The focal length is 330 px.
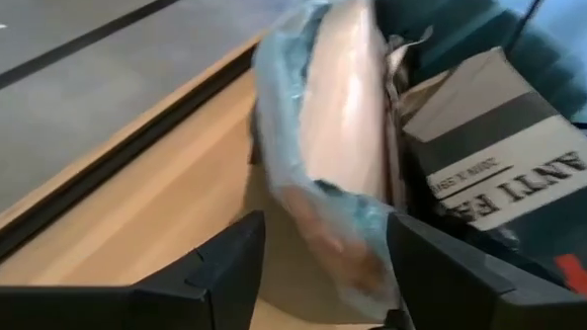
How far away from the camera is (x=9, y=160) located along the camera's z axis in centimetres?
119.9

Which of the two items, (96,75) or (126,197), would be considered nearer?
(126,197)

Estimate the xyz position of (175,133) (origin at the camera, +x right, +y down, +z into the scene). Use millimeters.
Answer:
(-158, -43, 436)

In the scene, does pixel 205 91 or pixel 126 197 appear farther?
pixel 205 91

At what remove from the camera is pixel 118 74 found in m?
1.517

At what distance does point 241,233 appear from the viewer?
8.1 centimetres

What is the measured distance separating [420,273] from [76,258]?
366 millimetres

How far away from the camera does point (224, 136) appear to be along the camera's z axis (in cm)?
45.9

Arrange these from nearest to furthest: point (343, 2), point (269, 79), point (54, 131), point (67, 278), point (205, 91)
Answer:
point (269, 79) < point (343, 2) < point (67, 278) < point (205, 91) < point (54, 131)

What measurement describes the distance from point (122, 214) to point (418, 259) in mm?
366

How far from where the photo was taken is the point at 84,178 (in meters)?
0.362

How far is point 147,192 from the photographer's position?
0.384 m

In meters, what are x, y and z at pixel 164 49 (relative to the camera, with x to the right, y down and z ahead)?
(-0.665, -0.596, 1.667)

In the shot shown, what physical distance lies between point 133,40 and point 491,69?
1.789 metres

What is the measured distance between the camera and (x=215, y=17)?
190.4 centimetres

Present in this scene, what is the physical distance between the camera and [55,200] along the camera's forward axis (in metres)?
0.343

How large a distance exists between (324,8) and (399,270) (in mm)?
136
